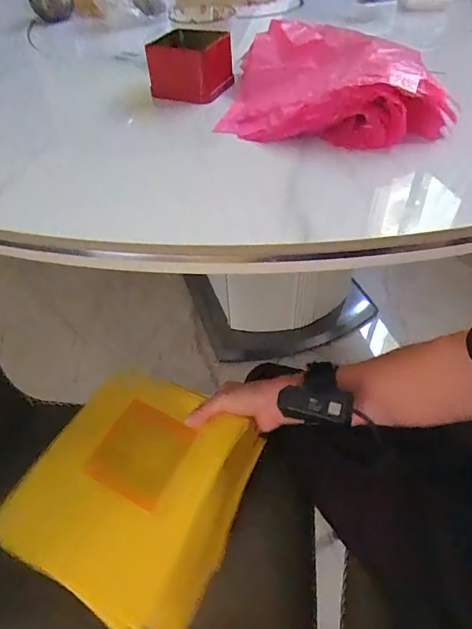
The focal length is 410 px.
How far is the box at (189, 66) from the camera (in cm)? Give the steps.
Edges: (147, 65), (232, 65)
Physical size ≈ 12.0 cm
Apparent size = 232 - 147 = 85 px
Depth = focal length · physical size / apparent size = 410 · 12.0 / 85 = 57.9 cm
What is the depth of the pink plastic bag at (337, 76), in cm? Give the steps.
Edges: (235, 95), (457, 113)
Physical size ≈ 27.4 cm
Apparent size = √((457 - 235)² + (113 - 95)²) = 223 px
Depth = focal length · physical size / apparent size = 410 · 27.4 / 223 = 50.4 cm
